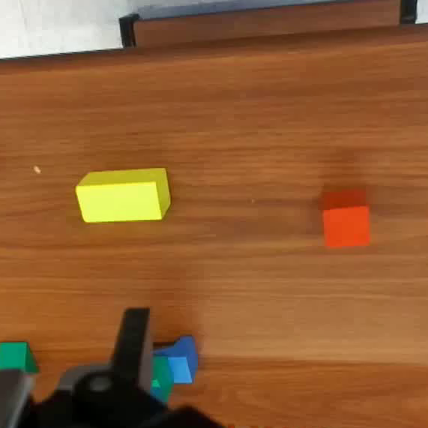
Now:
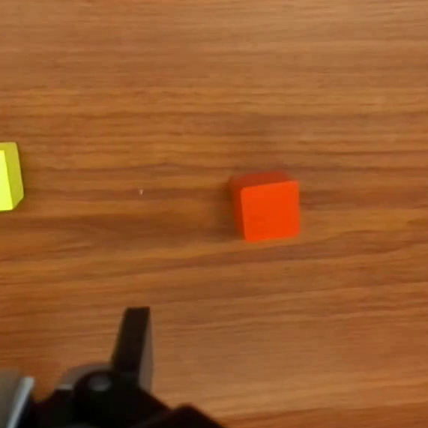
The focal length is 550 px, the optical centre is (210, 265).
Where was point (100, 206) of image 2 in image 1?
[224, 210]
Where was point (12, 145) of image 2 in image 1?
[162, 171]
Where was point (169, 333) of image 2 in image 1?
[273, 299]
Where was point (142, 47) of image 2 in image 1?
[253, 100]
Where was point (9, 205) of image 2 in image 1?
[159, 216]
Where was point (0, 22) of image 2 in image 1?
[153, 88]
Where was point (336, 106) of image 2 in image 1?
[413, 139]
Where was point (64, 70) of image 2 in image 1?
[197, 118]
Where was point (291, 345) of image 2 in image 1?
[370, 315]
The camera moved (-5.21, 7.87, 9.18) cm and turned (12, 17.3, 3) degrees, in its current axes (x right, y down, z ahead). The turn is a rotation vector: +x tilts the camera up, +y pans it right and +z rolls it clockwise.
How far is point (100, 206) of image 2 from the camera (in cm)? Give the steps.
Match in image 1: (224, 210)
Lens distortion: small
Corrected for the turn = (224, 210) rotated by (-12, -17.3, -3) degrees = (53, 330)
Parallax in y = 330 - 206 = 124 px
Pixels from centre = 330 - 265 = 65 px
Depth = (focal length * move down - pixels from centre * move ahead) / parallax = (550 * 7.87 - 65 * 9.18) / 124 = (4328.5 - 596.7) / 124 = 3731.8 / 124 = 30.1 cm
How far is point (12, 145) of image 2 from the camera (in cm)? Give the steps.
Match in image 1: (162, 171)
Lens distortion: small
Corrected for the turn = (162, 171) rotated by (-12, -17.3, -3) degrees = (-16, 293)
Parallax in y = 293 - 145 = 148 px
Pixels from centre = 293 - 265 = 28 px
Depth = (focal length * move down - pixels from centre * move ahead) / parallax = (550 * 7.87 - 28 * 9.18) / 148 = (4328.5 - 257.04) / 148 = 4071.46 / 148 = 27.5 cm
